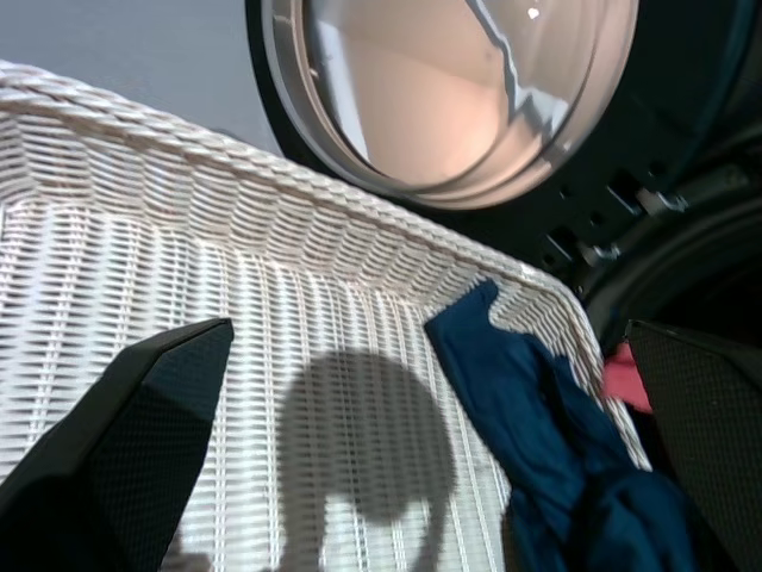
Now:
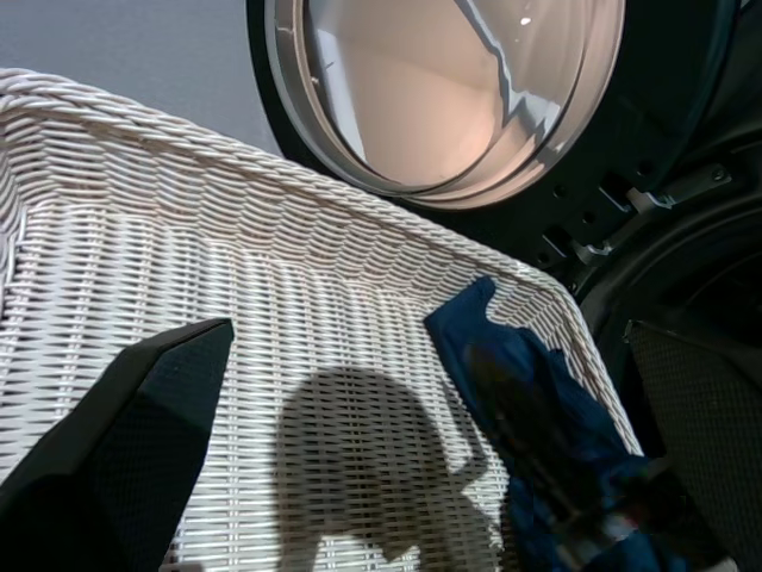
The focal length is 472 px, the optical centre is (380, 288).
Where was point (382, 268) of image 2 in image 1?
[381, 271]
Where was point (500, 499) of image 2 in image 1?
[502, 512]
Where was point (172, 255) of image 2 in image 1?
[159, 257]
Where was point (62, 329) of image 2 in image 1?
[40, 337]
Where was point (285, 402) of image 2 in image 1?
[277, 411]
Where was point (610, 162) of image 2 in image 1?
[619, 162]
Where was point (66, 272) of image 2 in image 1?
[45, 275]
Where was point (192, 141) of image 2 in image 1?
[180, 137]
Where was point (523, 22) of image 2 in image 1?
[531, 14]
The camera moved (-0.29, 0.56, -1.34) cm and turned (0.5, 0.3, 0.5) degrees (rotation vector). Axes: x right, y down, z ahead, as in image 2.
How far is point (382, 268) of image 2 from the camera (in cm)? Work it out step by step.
Same point in image 1: (381, 271)
Lens distortion: small
Corrected for the turn = (381, 271) rotated by (-0.5, -0.3, -0.5) degrees = (378, 275)
Disparity in y = 275 - 268 = 7 px, too small to triangulate
Depth ≈ 36.4 cm
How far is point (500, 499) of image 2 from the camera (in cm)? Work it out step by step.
Same point in image 1: (502, 512)
Lens distortion: small
Corrected for the turn = (502, 512) rotated by (-0.5, -0.3, -0.5) degrees = (502, 516)
Disparity in y = 516 - 499 = 17 px
Pixels from centre = 516 - 288 = 228 px
Depth = (focal length · move down - pixels from centre · move ahead) / disparity = (472 · 0.56 - 228 · (-1.34)) / 17 = (264.32 - (-305.52)) / 17 = 569.84 / 17 = 33.5 cm
